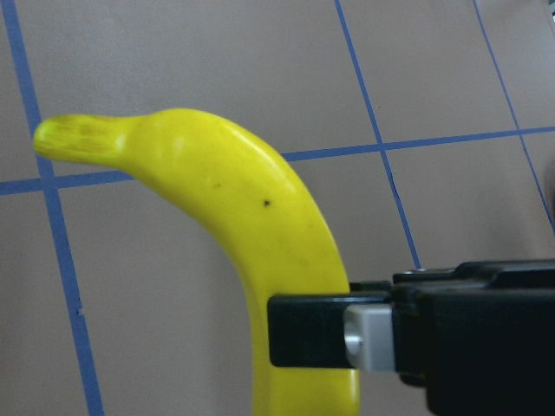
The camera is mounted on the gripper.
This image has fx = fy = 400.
Range to the surface at x=308, y=343? Reply in plain English.
Answer:
12.0 cm from the camera.
Range to the surface at x=23, y=46? Reply in plain English.
Answer:
32.8 cm from the camera.
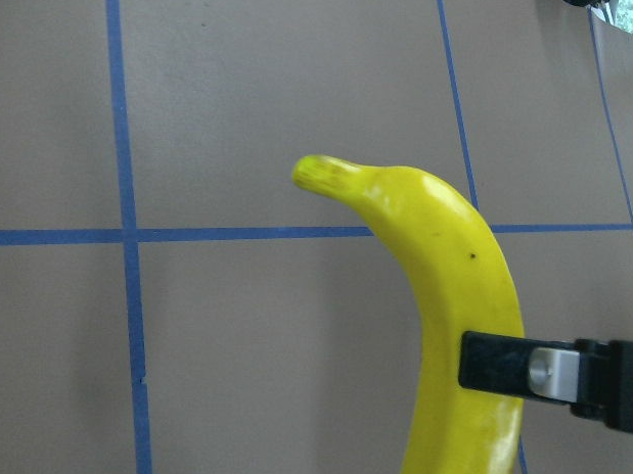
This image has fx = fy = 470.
Range to the surface at x=104, y=141? Reply in plain English.
Answer:
34.6 cm from the camera.
Range to the surface at x=154, y=69? Reply in plain English.
Answer:
37.9 cm from the camera.
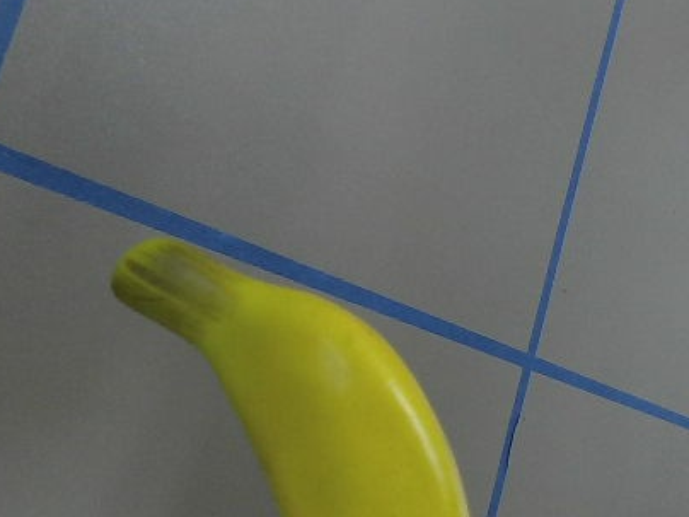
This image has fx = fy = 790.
Range to the surface at x=186, y=359? Reply in plain English.
Answer:
37.1 cm from the camera.
Range to the surface at x=495, y=34? Reply in plain English.
Answer:
49.6 cm from the camera.
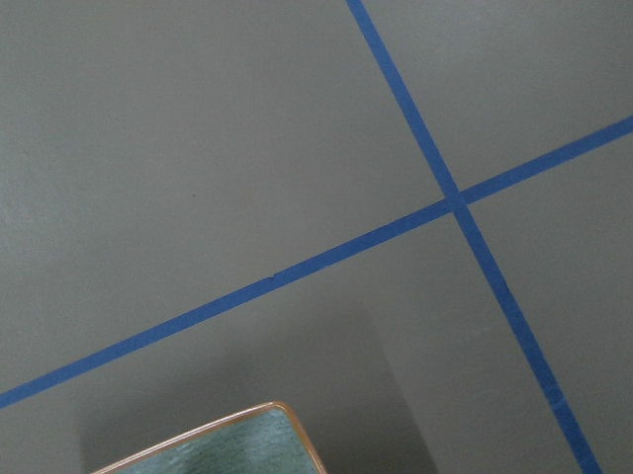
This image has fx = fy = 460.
Range to the surface at x=319, y=21? Reply in plain English.
Answer:
34.4 cm from the camera.
Range to the surface at x=605, y=422? Reply in plain English.
Answer:
27.1 cm from the camera.
